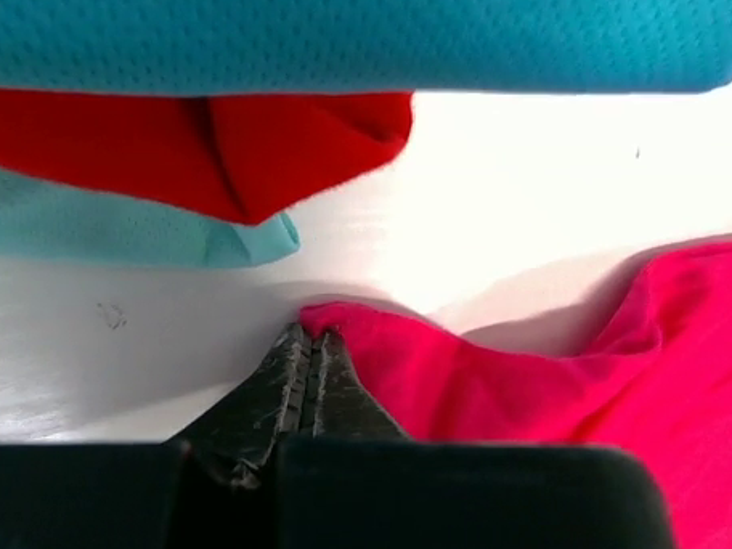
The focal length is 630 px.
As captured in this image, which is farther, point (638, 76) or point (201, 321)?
point (201, 321)

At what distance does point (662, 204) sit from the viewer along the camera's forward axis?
0.185m

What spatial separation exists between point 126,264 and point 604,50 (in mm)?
95

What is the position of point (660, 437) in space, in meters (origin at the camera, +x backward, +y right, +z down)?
(-0.208, 0.096, 0.053)

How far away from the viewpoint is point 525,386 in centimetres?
17.2

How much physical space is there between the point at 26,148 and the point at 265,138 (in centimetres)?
3.1

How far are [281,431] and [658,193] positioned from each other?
14.4 centimetres

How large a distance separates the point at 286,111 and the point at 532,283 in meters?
0.110

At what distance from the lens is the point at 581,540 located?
0.105 feet

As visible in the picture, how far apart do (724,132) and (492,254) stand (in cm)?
8.2

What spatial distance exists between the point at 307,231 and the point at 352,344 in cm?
3.0

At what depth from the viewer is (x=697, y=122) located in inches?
7.16

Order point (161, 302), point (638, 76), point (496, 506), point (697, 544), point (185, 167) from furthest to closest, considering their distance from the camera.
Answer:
1. point (697, 544)
2. point (161, 302)
3. point (185, 167)
4. point (638, 76)
5. point (496, 506)

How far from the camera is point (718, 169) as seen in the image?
19.0 cm

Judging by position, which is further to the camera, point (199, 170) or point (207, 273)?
point (207, 273)

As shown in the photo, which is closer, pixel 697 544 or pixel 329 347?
pixel 329 347

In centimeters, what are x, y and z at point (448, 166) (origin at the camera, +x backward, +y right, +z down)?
(-15.5, 2.0, -2.6)

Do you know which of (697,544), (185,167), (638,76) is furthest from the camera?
(697,544)

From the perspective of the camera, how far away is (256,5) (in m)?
0.053

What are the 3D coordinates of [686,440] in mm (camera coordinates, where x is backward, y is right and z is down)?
(-215, 107, 56)

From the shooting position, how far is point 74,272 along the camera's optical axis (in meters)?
0.129

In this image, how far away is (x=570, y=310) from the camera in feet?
0.602

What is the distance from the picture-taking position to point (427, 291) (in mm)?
163
